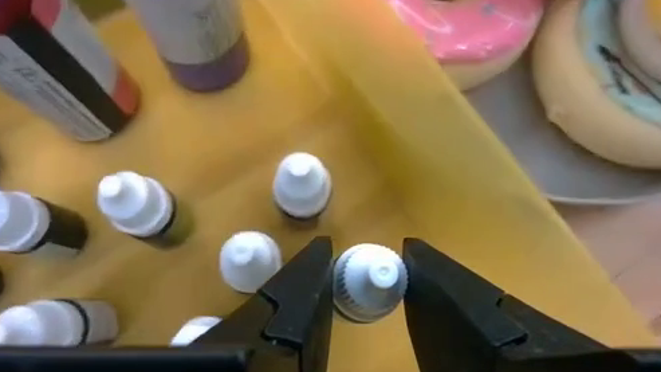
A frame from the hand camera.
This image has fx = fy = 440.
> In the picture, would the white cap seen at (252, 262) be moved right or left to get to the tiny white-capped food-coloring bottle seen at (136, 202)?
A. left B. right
A
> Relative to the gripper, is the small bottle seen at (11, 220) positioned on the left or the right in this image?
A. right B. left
B
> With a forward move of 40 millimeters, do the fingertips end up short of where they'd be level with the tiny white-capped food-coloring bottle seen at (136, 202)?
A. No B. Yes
A
